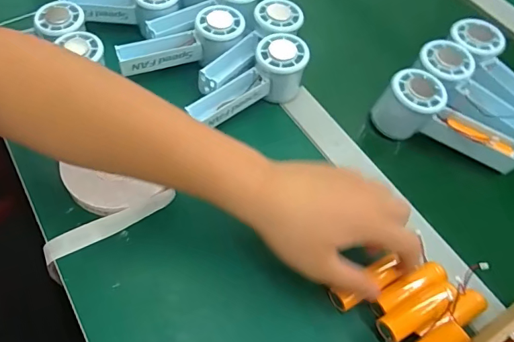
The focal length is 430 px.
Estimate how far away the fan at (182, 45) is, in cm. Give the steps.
Opposite edges: (121, 72), (244, 17)
True size ≈ 16.0 cm
Size in pixels = √((244 − 121)² + (72 − 17)²) = 135 px
Depth = focal length × true size ÷ size in pixels = 430 × 16.0 ÷ 135 = 51.0 cm
